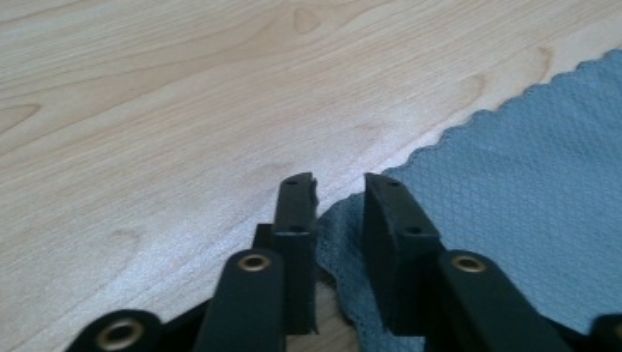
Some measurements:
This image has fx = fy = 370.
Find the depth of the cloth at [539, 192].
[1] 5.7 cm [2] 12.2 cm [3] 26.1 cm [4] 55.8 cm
[2] 12.2 cm
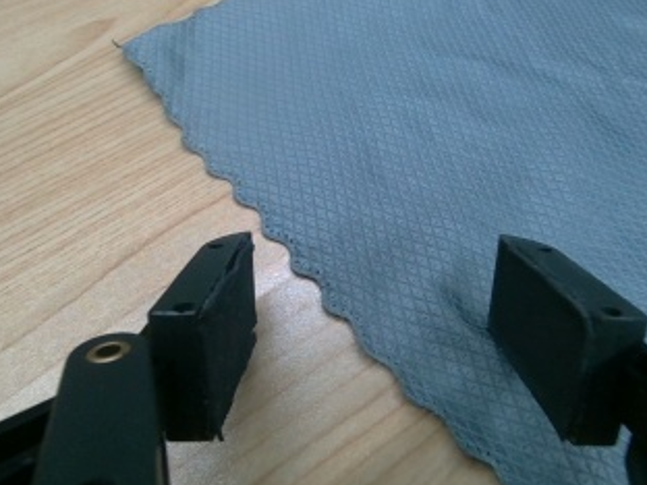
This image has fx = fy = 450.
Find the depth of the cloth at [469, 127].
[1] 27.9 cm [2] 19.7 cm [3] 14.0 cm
[3] 14.0 cm
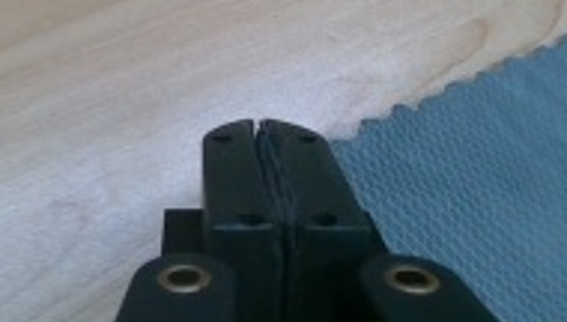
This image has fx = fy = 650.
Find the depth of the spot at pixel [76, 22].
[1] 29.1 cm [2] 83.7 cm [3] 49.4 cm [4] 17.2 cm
[4] 17.2 cm
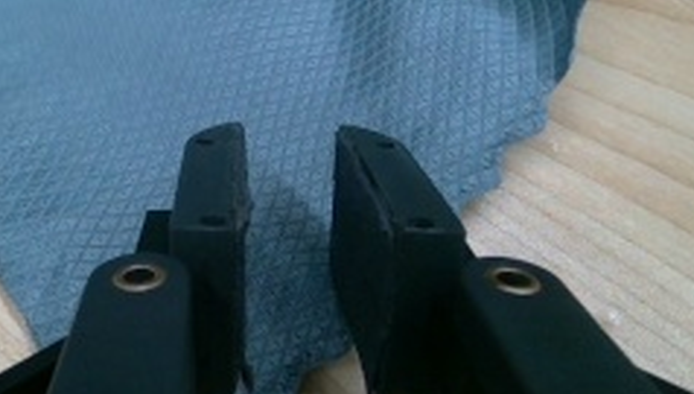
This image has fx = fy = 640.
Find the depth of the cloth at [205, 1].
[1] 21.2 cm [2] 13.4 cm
[2] 13.4 cm
